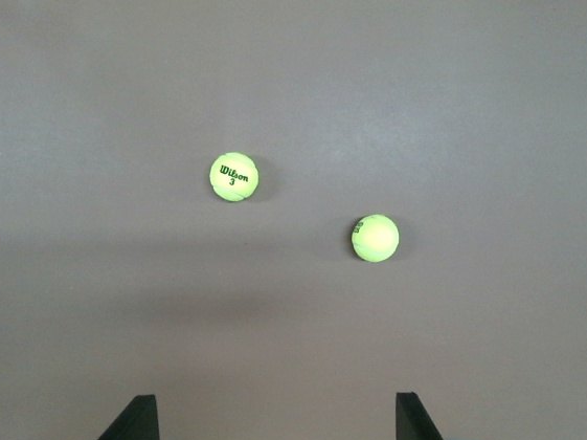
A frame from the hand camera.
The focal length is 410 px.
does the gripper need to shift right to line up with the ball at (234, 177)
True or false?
false

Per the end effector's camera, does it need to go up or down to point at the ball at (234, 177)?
up

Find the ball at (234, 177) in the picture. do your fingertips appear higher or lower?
lower

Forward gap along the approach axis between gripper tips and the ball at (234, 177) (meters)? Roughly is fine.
0.41 m

